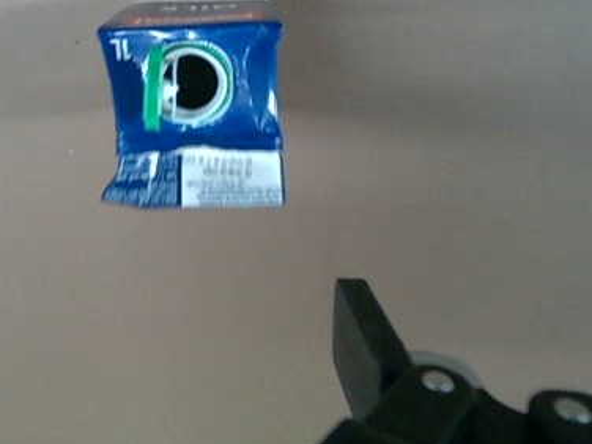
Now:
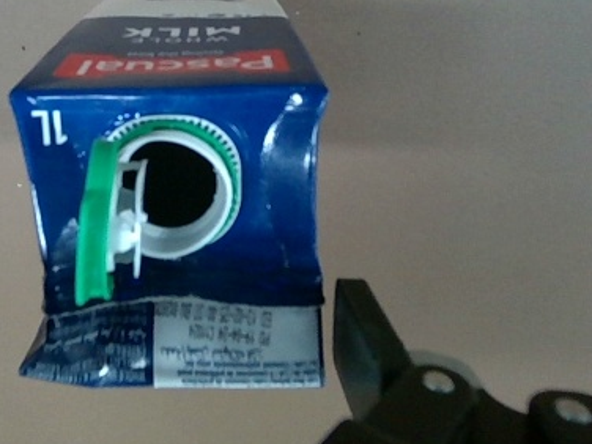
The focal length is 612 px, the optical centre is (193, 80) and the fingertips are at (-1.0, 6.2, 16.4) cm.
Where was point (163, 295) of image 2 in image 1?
[187, 146]
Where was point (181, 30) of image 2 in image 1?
[197, 6]
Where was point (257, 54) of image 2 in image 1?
[244, 13]
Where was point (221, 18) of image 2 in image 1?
[223, 1]
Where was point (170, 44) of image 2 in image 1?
[190, 12]
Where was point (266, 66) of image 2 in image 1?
[248, 17]
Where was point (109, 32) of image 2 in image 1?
[151, 8]
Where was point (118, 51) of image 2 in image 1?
[158, 15]
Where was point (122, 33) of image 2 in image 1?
[159, 8]
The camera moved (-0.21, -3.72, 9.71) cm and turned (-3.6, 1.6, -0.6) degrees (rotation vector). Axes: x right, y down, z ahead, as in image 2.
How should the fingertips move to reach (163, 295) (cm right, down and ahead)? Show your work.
Match in image 1: (187, 146)
Lens distortion: small
Corrected for the turn = (187, 146) rotated by (3.6, -1.6, 0.6) degrees = (169, 107)
Parallax in y = 107 − 295 = -188 px
Pixels from centre = 107 − 80 = 27 px
Depth = (focal length × move down − pixels from centre × move ahead) ÷ parallax = (612 × (-3.72) − 27 × 9.71) ÷ (-188) = (-2276.64 − 262.17) ÷ (-188) = -2538.81 ÷ (-188) = 13.5 cm
Right of the camera = (x − centre x) × depth ÷ focal length = (163 − 193) × 13.5 ÷ 612 = -0.7 cm
Down from the camera = (y − centre y) × depth ÷ focal length = (295 − 80) × 13.5 ÷ 612 = 4.7 cm
Offset = (right, down, depth) − fingertips = (-0.7, 4.7, 13.5) − (-1.0, 6.2, 16.4) = (0.3, -1.5, -2.9) cm
If I closed now, would that point be between the fingertips? maybe
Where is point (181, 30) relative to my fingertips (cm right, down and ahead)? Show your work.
Match in image 1: (197, 6)
Lens distortion: small
Corrected for the turn = (197, 6) rotated by (3.6, -1.6, 0.6) degrees = (181, -33)
Parallax in y = -33 − 30 = -63 px
Pixels from centre = -33 − 80 = -113 px
Depth = (focal length × move down − pixels from centre × move ahead) ÷ parallax = (612 × (-3.72) − (-113) × 9.71) ÷ (-63) = (-2276.64 − (-1097.23)) ÷ (-63) = -1179.41 ÷ (-63) = 18.7 cm
Right of the camera = (x − centre x) × depth ÷ focal length = (181 − 193) × 18.7 ÷ 612 = -0.4 cm
Down from the camera = (y − centre y) × depth ÷ focal length = (30 − 80) × 18.7 ÷ 612 = -1.5 cm
Offset = (right, down, depth) − fingertips = (-0.4, -1.5, 18.7) − (-1.0, 6.2, 16.4) = (0.6, -7.7, 2.3) cm
If I closed now, would that point be between the fingertips? no
